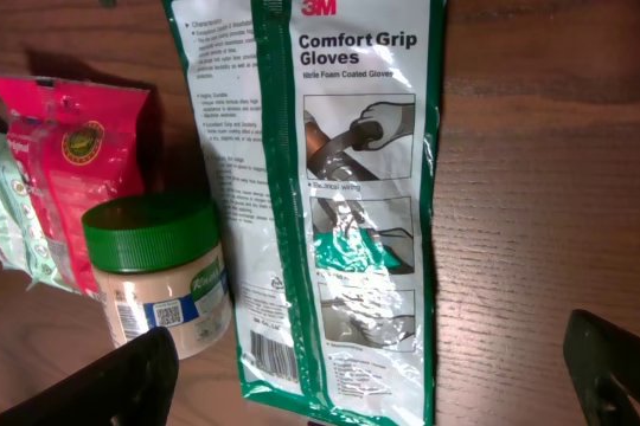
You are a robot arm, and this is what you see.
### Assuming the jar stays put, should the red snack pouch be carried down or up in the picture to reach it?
Down

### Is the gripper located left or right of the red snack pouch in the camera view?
Right

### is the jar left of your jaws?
Yep

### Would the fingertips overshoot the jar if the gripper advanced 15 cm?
Yep

